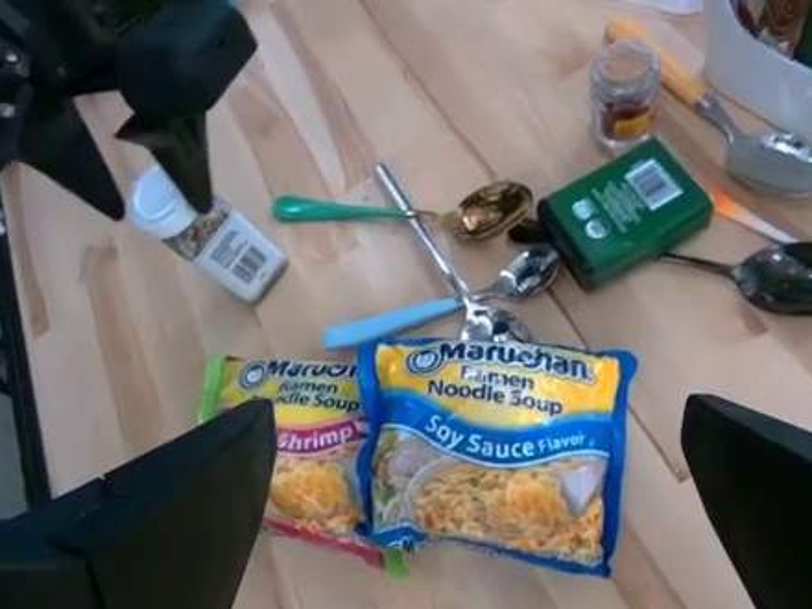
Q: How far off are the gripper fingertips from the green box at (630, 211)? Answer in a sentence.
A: Measured at the fingertips, my distance to the green box is 263mm.
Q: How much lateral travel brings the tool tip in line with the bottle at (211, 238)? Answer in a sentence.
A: Compared with the fingertips, the bottle at (211, 238) sits off to the side by 147mm to the left.
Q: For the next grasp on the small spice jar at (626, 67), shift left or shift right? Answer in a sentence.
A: Relative to the gripper, the small spice jar at (626, 67) is on the right.
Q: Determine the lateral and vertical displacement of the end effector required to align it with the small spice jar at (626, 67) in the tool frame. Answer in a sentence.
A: To line the gripper up with the small spice jar at (626, 67) in its own frame, it should move 98mm to the right and 75mm up.
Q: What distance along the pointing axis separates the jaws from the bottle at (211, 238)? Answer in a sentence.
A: The approach-axis offset between the TCP and the bottle at (211, 238) is 261mm.
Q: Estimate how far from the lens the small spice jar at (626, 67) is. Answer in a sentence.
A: The estimated depth of the small spice jar at (626, 67) from the camera is 345mm.
